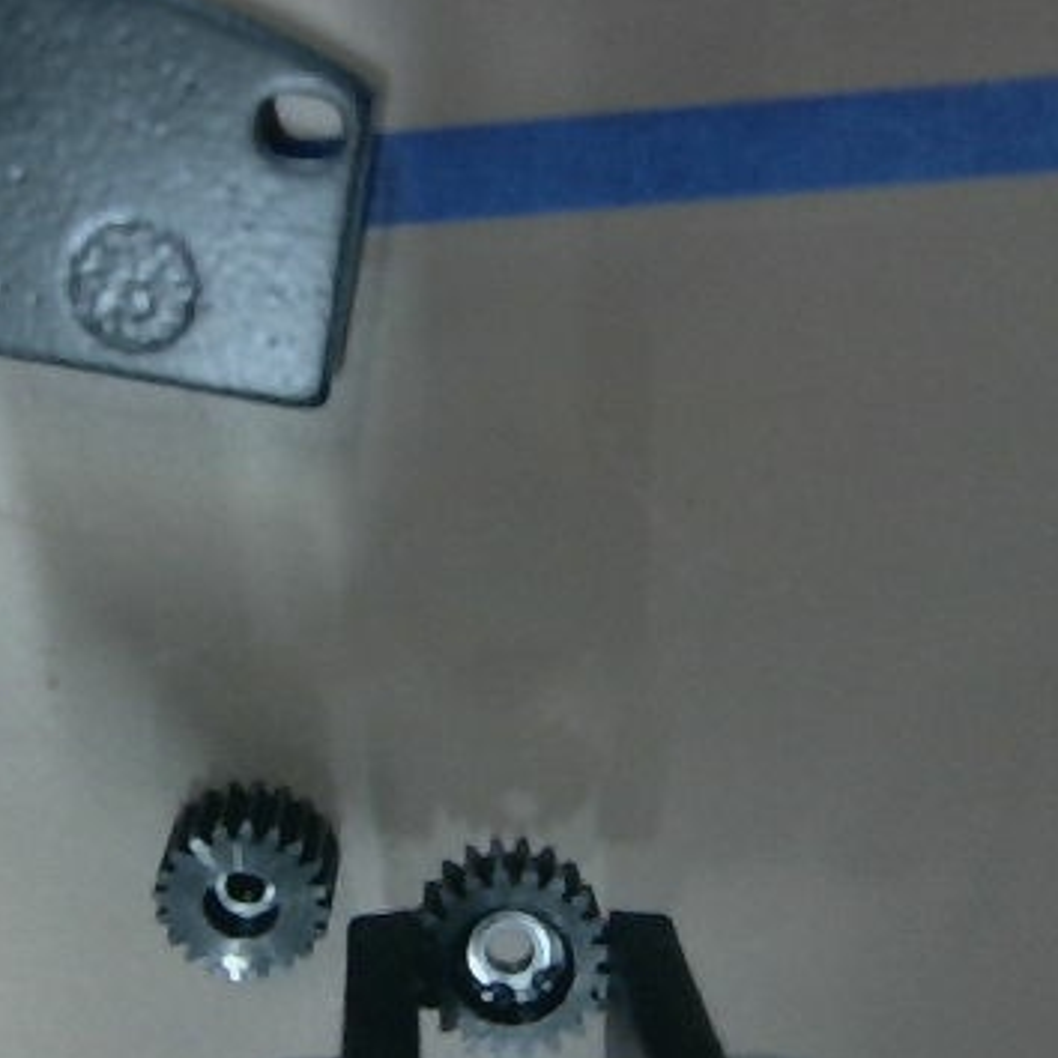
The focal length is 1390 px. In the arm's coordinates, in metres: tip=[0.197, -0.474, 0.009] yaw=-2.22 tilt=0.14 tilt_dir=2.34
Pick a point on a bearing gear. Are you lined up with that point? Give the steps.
Bearing gear: pixel (246, 886)
Spot straight below the gripper: (510, 1001)
Offset right in the picture ≈ -0.032 m
Offset up in the picture ≈ 0.008 m
Picture right, in the arm's axes = (cos(yaw), sin(yaw)) = (cos(-2.22), sin(-2.22)) = (-0.605, -0.797)
Picture up, in the arm's axes = (-sin(yaw), cos(yaw)) = (0.797, -0.605)
Move = offset right × picture right + offset up × picture up = -0.032 × (-0.605, -0.797) + 0.008 × (0.797, -0.605) = (0.026, 0.021) m
Goal = tip + move = (0.197, -0.474) + (0.026, 0.021) = (0.223, -0.453) m
Length of the move = √(0.026² + 0.021²) = 0.033 m
Lined up (within 0.02 m)? 0.033 ≥ 0.02, so no
